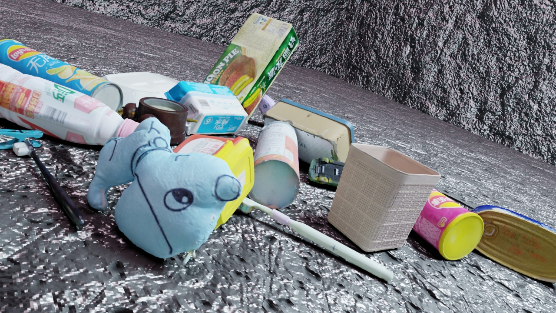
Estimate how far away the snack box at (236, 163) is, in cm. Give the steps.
Edge pixels: (190, 135), (232, 214)
True size: about 9.7 cm
Size in pixels = sqrt((232 - 190)^2 + (214 - 135)^2) = 89 px
Focal length: about 400 px
Depth = focal length * true size / size in pixels = 400 * 9.7 / 89 = 43.6 cm
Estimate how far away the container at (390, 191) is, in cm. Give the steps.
Edge pixels: (400, 152), (352, 242)
True size: about 12.9 cm
Size in pixels = sqrt((400 - 352)^2 + (242 - 152)^2) = 102 px
Depth = focal length * true size / size in pixels = 400 * 12.9 / 102 = 50.6 cm
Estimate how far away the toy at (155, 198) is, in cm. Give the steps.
Edge pixels: (103, 146), (214, 228)
True size: about 12.7 cm
Size in pixels = sqrt((214 - 103)^2 + (228 - 146)^2) = 138 px
Depth = focal length * true size / size in pixels = 400 * 12.7 / 138 = 36.8 cm
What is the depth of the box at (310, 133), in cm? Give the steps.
Edge pixels: (264, 111), (352, 142)
True size: about 17.0 cm
Size in pixels = sqrt((352 - 264)^2 + (142 - 111)^2) = 93 px
Depth = focal length * true size / size in pixels = 400 * 17.0 / 93 = 73.1 cm
